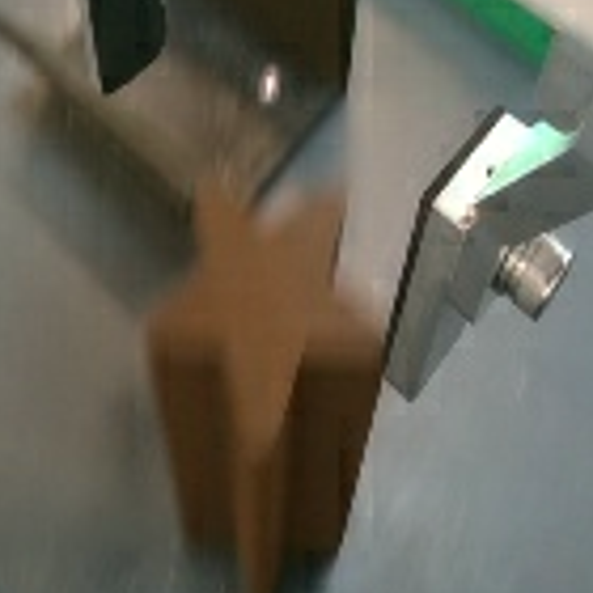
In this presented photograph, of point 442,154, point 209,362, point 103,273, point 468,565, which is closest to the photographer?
point 209,362

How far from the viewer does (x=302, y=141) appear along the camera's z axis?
0.302 meters

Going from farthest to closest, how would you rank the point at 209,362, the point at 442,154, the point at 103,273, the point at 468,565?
the point at 442,154, the point at 103,273, the point at 468,565, the point at 209,362

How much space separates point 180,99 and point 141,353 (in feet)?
0.321

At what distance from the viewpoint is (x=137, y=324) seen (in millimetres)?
257

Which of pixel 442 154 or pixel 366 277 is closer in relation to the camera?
pixel 366 277

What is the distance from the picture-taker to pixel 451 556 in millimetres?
225

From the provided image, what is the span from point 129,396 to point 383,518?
0.098 metres

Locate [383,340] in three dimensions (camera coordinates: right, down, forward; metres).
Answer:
(0.018, 0.007, 0.144)

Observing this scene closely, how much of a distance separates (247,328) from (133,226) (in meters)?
0.149

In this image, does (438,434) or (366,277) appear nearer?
(438,434)

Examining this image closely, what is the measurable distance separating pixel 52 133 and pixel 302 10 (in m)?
0.122

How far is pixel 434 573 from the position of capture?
8.77 inches

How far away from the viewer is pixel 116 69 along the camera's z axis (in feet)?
0.454

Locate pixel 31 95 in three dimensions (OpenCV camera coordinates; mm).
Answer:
(-128, -73, 309)

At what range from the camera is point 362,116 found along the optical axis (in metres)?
0.311

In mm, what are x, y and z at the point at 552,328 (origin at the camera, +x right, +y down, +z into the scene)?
(98, 9, 266)

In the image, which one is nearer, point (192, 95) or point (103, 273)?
point (103, 273)

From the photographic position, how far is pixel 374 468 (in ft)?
0.779

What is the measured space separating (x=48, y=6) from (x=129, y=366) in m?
0.174

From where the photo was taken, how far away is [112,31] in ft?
0.440

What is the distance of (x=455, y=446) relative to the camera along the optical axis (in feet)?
0.796

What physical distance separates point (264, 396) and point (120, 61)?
6.1cm
